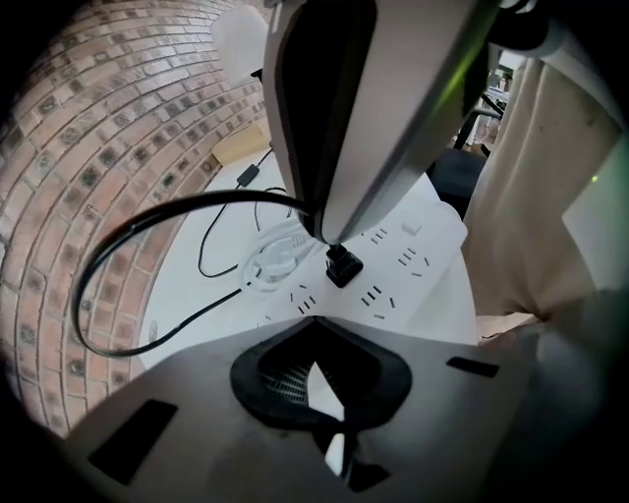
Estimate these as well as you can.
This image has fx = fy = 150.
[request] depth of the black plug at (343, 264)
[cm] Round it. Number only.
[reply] 10
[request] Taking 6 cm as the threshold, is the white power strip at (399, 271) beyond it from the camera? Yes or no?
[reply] Yes
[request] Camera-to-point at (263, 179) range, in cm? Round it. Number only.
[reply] 31
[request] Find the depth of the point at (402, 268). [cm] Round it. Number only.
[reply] 10
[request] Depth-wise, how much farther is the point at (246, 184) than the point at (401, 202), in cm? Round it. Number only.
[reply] 18
